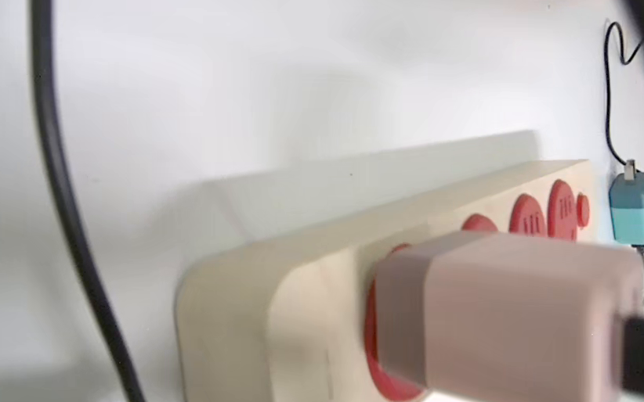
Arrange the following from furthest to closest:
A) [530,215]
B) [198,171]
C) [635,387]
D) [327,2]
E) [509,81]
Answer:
[509,81]
[530,215]
[327,2]
[198,171]
[635,387]

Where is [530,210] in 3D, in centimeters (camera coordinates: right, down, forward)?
(7.4, 0.3, 18.8)

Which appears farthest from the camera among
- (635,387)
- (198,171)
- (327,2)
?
(327,2)

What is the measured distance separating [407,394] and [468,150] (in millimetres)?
120

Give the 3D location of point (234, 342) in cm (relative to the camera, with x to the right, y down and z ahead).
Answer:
(-1.7, 2.5, 10.0)

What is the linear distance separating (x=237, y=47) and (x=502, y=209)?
0.332 ft

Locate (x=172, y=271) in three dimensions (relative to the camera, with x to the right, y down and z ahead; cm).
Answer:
(-3.1, 1.4, 11.1)

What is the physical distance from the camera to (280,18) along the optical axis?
0.134 metres

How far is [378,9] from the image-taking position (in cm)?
16.9

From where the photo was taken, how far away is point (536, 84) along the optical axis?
0.291m

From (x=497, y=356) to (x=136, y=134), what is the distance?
79 millimetres

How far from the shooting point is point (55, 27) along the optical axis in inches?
3.57

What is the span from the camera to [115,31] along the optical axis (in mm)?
99

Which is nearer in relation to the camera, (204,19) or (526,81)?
(204,19)

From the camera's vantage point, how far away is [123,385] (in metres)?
0.102

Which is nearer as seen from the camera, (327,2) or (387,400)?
(387,400)

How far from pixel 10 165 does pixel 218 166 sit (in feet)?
0.140

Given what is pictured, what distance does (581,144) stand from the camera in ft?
1.191

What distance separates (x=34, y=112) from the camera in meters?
0.089

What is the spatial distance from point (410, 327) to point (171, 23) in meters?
0.076

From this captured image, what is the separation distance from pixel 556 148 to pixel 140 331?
0.926 ft

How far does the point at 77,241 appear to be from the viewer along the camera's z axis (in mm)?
95
